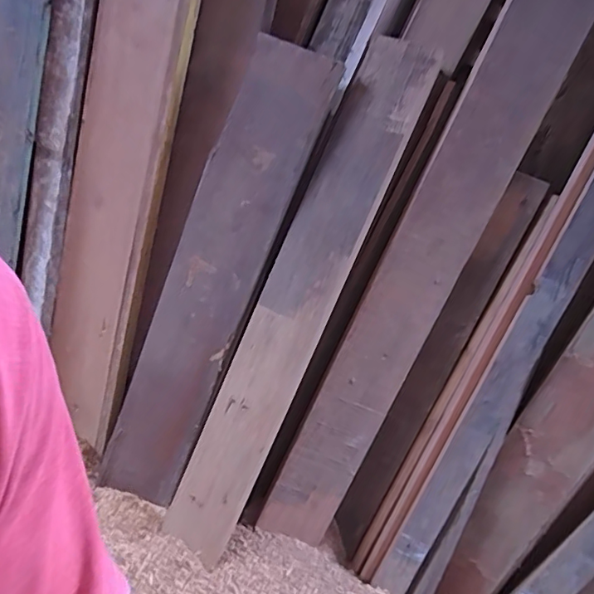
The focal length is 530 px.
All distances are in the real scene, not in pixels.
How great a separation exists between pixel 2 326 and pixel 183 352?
24.56 inches

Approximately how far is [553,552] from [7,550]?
79.3 centimetres

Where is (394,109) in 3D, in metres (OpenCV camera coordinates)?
(0.128, -0.246, 0.698)

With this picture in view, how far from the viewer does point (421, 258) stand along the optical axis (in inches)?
28.74

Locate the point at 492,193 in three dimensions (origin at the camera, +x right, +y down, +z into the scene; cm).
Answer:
(25.2, -13.3, 68.8)

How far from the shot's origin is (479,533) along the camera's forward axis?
32.39 inches

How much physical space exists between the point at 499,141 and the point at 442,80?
0.369ft

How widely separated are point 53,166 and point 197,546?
2.024 feet

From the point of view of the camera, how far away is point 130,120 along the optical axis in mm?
775

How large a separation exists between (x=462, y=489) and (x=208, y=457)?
388 mm

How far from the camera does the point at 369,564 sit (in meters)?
0.862

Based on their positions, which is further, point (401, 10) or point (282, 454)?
point (282, 454)

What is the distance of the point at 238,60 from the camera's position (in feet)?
2.422

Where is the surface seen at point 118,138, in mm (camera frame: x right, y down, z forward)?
(-264, -235, 786)

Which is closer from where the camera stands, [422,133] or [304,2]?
[422,133]

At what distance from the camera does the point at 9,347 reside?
216 millimetres

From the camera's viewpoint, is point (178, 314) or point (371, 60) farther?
point (178, 314)

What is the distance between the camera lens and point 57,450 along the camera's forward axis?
0.274m

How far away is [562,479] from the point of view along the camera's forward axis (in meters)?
0.769

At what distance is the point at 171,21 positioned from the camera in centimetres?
73.8

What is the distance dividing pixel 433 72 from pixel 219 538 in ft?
2.368
